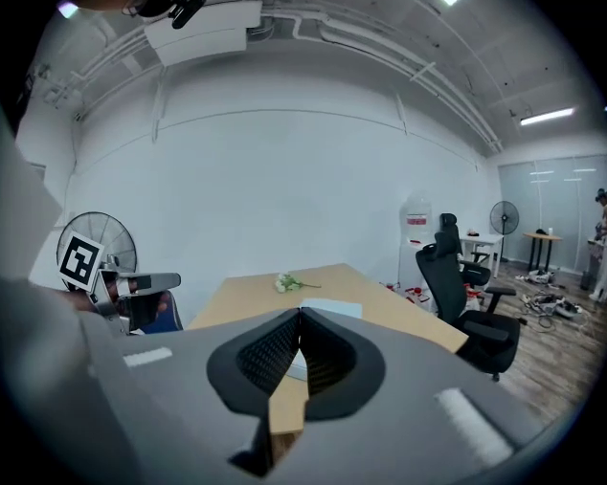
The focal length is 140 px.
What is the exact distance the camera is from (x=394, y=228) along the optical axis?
1279mm

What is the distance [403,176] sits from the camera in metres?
1.245

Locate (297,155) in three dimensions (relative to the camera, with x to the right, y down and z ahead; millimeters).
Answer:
(-47, -680, 1026)

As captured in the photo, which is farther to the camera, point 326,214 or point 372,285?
point 326,214

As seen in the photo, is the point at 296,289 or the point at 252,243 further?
the point at 252,243

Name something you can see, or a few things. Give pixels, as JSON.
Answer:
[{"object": "folder", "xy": [333, 309]}]

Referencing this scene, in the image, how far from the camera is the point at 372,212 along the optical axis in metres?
1.211

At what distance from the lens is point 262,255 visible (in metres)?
1.068

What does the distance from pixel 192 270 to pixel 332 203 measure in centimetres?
124.2

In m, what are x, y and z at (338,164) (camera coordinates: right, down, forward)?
(0.293, -0.652, 1.099)

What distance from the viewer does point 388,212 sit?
1.245m

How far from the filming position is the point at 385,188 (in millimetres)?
1212

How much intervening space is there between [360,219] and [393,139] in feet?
3.282

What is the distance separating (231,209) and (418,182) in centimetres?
189.6

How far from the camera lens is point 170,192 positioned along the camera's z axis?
2.826 ft

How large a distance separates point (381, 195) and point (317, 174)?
63.5 centimetres

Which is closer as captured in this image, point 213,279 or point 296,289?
point 296,289

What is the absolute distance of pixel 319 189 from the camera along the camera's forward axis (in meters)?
1.092
